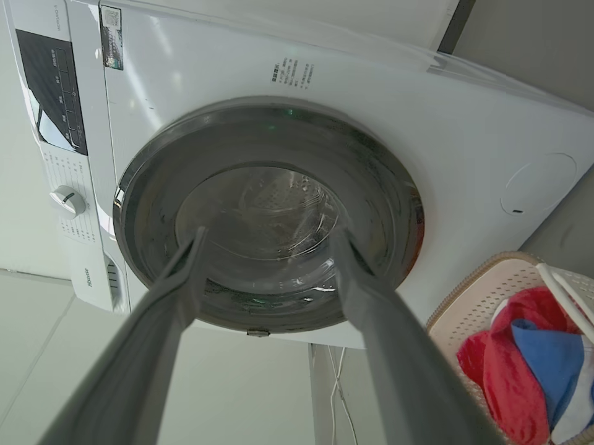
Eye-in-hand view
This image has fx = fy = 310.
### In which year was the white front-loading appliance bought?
The photo can't show when it was bought, so I can't tell.

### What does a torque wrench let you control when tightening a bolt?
It lets you control how much turning force is applied to the bolt.

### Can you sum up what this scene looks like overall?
A white front-loading washing machine with a round, dark-rimmed door appears tilted in the view, with two gripper fingers reaching toward it. A pale basket holding red, blue and white fabric sits nearby. The surroundings are plain, light-coloured surfaces, with a thin white cord hanging below the machine.

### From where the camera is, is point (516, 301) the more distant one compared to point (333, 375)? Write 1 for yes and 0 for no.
0

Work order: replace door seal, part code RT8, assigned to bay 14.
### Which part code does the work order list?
The work order lists part code RT8.

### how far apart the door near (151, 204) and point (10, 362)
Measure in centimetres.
approximately 111.0 cm

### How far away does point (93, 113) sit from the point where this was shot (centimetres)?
approximately 37.5 cm

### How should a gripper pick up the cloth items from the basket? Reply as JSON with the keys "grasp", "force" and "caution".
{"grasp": "pinch a raised fold of fabric from above", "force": "gentle but firm", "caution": "avoid catching the basket's handle or rim"}

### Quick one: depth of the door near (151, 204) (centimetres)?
approximately 43.3 cm

